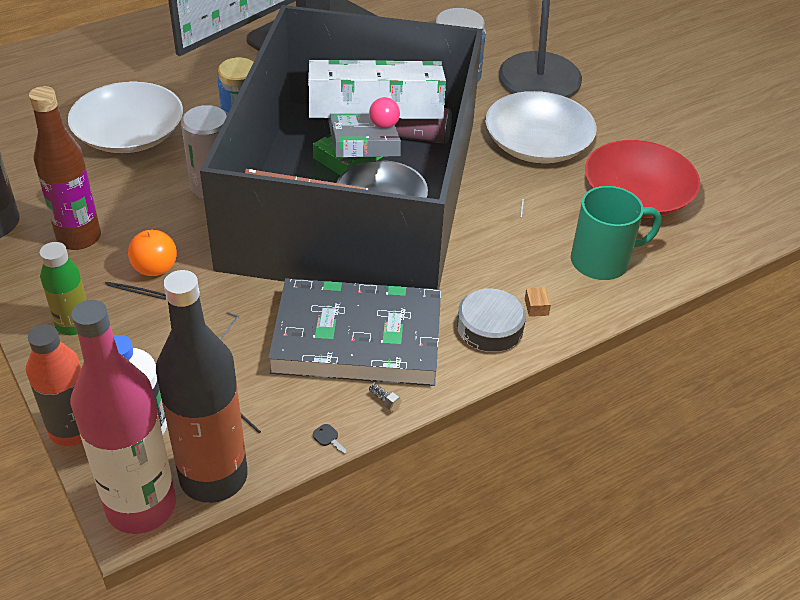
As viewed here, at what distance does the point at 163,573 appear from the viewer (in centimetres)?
207.6

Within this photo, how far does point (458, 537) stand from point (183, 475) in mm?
1165

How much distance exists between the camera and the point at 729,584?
6.890ft

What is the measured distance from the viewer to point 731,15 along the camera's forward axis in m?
1.87

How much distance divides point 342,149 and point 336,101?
0.13 meters

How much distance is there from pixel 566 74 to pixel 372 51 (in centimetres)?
34.8

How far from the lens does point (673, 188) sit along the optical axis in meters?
1.50

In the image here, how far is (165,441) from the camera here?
116.8 cm

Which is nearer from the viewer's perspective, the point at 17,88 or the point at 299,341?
the point at 299,341

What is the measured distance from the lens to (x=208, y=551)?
2.11 metres

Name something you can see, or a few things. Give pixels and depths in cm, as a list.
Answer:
- bottle (200, 398): 98.6 cm

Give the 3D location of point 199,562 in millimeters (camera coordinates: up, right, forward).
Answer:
(-538, -411, 2096)

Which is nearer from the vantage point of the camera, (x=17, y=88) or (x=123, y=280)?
(x=123, y=280)

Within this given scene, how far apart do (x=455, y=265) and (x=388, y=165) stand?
204 millimetres

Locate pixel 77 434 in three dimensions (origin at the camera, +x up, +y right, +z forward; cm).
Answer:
(-15.1, -36.2, 115.0)

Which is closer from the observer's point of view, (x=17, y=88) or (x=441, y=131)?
(x=441, y=131)

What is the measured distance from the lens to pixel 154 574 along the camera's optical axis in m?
2.07

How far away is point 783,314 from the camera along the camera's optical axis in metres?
2.65
